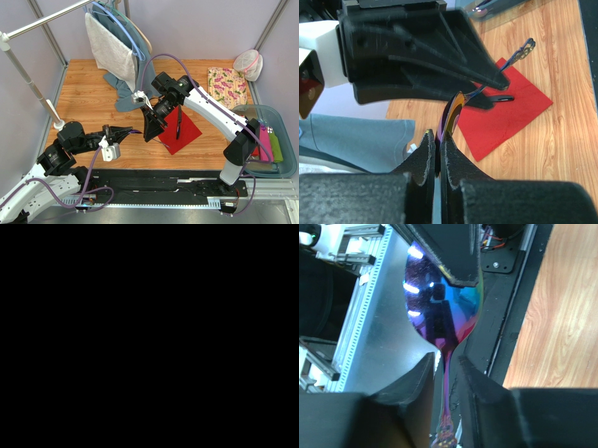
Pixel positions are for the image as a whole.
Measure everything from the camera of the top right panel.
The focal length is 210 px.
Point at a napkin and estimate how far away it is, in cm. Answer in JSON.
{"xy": [516, 113], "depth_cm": 45.1}
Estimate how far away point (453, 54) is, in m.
0.16
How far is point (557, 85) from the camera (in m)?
0.42
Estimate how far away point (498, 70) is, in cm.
16.7
